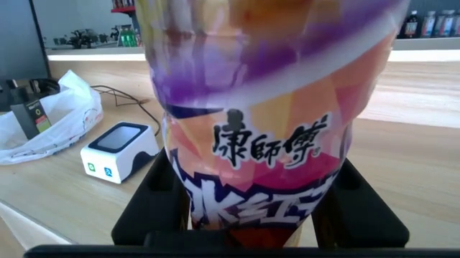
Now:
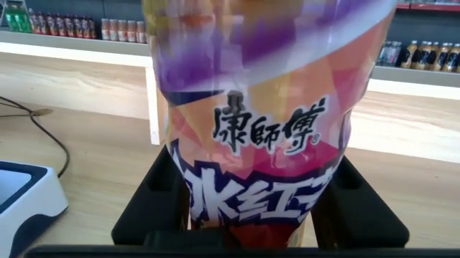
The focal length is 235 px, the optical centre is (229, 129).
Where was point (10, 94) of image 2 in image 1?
[126, 90]
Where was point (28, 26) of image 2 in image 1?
[135, 43]
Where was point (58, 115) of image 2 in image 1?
[153, 102]
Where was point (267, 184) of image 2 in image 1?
moved
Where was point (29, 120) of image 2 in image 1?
[138, 106]
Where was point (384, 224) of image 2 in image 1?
on the gripper
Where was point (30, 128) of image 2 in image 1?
[138, 111]
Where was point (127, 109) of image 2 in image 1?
hidden
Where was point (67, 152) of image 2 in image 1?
[159, 125]
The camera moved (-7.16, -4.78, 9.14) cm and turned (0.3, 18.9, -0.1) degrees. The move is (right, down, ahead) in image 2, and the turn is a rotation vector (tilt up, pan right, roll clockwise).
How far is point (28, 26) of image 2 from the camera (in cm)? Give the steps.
In image 1: (135, 43)
Lens distortion: small
Without the rotation = (135, 43) rotated by (-0.3, -18.9, 0.1) degrees = (27, 25)
Shift in x = 27 - 28 = -1 px, too small to triangulate
Depth by eye ~ 161.8 cm
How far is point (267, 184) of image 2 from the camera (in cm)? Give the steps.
In image 1: it moved, so can't triangulate
Depth by eye ~ 6.8 cm
